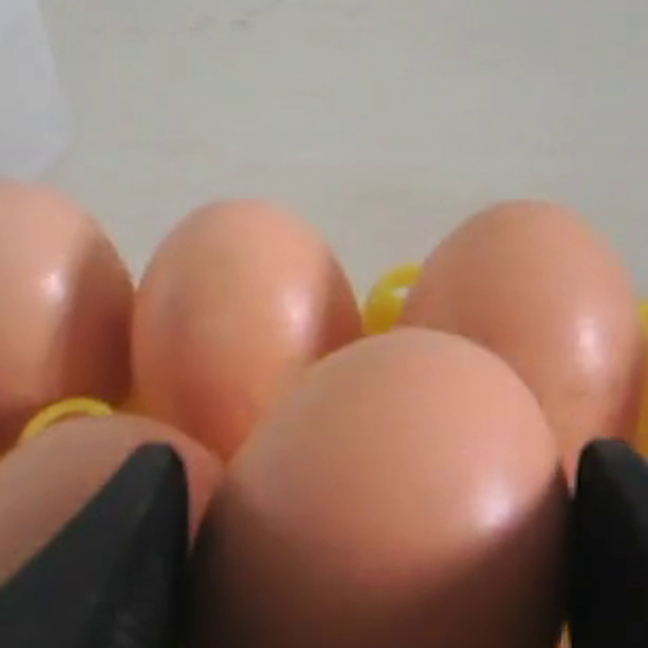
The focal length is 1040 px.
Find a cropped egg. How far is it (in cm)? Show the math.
Location: (246, 299)
Opposite edges: (138, 402), (319, 233)
Apparent size = √((319 - 138)² + (402 - 233)²) = 248 px
Actual size ≈ 4.3 cm
Distance from the camera = focal length × actual size / apparent size = 1040 × 4.3 / 248 = 18.0 cm
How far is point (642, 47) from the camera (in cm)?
34.6
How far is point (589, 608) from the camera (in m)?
0.109
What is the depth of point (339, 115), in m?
0.331
